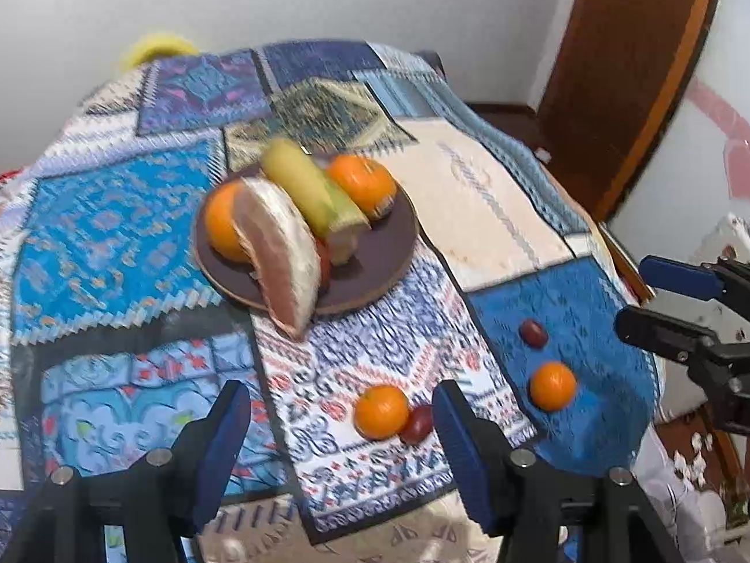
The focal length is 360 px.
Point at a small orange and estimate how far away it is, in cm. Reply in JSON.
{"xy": [381, 409], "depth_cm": 19.5}
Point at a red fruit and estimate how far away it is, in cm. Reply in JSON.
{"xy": [420, 422], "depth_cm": 20.3}
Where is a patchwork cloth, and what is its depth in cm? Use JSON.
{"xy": [340, 556], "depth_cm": 15.4}
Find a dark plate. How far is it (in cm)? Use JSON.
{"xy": [381, 258], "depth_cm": 28.4}
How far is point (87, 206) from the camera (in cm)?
29.4
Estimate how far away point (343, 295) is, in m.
0.26
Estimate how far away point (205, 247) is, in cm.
27.0
